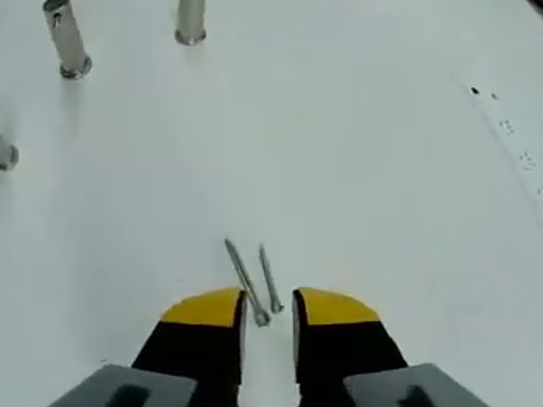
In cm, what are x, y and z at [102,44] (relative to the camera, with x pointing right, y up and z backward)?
(-13.4, 12.1, -21.3)

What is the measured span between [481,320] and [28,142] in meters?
0.336

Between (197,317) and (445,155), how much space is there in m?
0.231

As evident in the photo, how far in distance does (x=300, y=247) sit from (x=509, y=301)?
0.182 metres

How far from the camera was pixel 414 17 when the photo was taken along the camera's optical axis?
1.047 feet

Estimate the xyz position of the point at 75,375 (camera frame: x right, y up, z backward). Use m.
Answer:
(-0.099, -0.097, -0.135)

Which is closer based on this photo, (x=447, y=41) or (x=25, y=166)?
(x=25, y=166)

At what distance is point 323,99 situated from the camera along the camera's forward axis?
236 mm

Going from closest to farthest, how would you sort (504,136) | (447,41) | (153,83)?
(153,83) < (504,136) < (447,41)

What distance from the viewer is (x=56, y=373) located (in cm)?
13.3

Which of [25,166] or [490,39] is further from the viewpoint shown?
[490,39]

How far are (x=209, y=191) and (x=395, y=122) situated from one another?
15.4cm

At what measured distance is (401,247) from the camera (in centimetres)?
20.3

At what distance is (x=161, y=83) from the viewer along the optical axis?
21.2 cm

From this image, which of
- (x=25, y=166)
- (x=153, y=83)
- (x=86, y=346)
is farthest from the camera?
(x=153, y=83)

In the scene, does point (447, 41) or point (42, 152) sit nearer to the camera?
point (42, 152)

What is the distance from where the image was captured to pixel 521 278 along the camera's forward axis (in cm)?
21.4

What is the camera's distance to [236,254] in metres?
0.180

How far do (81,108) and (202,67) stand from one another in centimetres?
9.3

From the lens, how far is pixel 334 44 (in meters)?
0.265

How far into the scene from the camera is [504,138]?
0.272m

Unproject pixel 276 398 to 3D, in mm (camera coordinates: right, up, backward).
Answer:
(4, -106, -155)

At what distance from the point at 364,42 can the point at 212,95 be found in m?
0.161
